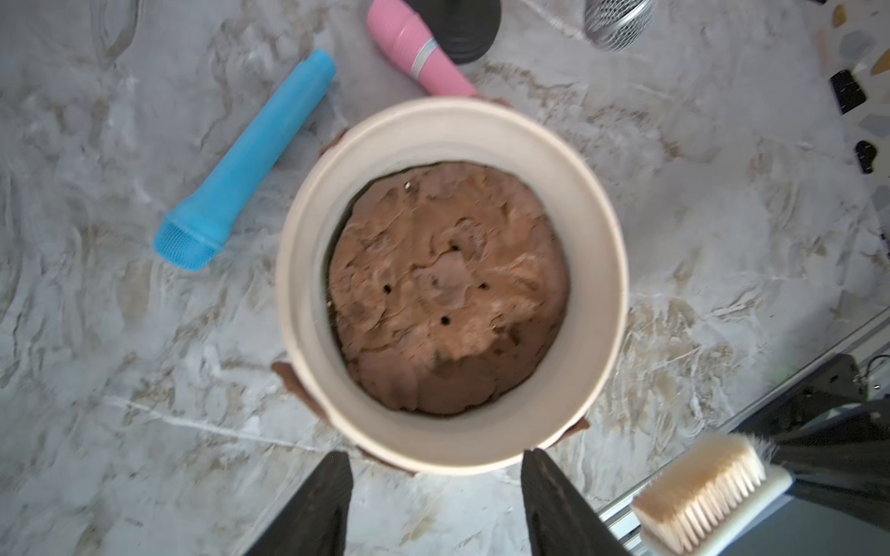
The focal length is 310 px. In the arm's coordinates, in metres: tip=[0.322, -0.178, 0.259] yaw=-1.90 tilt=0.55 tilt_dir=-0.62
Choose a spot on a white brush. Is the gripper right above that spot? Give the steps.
White brush: at (712, 491)
Where the gripper would land: (406, 373)
Offset right in the picture ~ 0.171 m
Offset up in the picture ~ -0.054 m
Picture right, in the arm's axes = (cos(yaw), sin(yaw)) = (cos(-1.90), sin(-1.90)) = (-0.323, -0.946)
Picture up, in the arm's axes = (-sin(yaw), cos(yaw)) = (0.946, -0.323)
Move = offset right * picture right + offset up * picture up = 0.171 * (-0.323, -0.946) + (-0.054) * (0.946, -0.323) = (-0.106, -0.144) m
Goal = tip + move = (0.322, -0.178) + (-0.106, -0.144) = (0.216, -0.322) m
Length of the move = sqrt((-0.106)**2 + (-0.144)**2) = 0.179 m
Lined up (within 0.02 m)? 0.179 >= 0.02, so no
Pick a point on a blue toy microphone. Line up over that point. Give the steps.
Blue toy microphone: at (196, 228)
Where the gripper would land: (406, 373)
Offset right in the picture ~ -0.176 m
Offset up in the picture ~ 0.109 m
Picture right, in the arm's axes = (cos(yaw), sin(yaw)) = (cos(-1.90), sin(-1.90)) = (-0.323, -0.946)
Picture up, in the arm's axes = (-sin(yaw), cos(yaw)) = (0.946, -0.323)
Move = offset right * picture right + offset up * picture up = -0.176 * (-0.323, -0.946) + 0.109 * (0.946, -0.323) = (0.160, 0.131) m
Goal = tip + move = (0.322, -0.178) + (0.160, 0.131) = (0.482, -0.047) m
Length of the move = sqrt(0.160**2 + 0.131**2) = 0.207 m
Lined up before the move (within 0.02 m)? 0.207 >= 0.02, so no
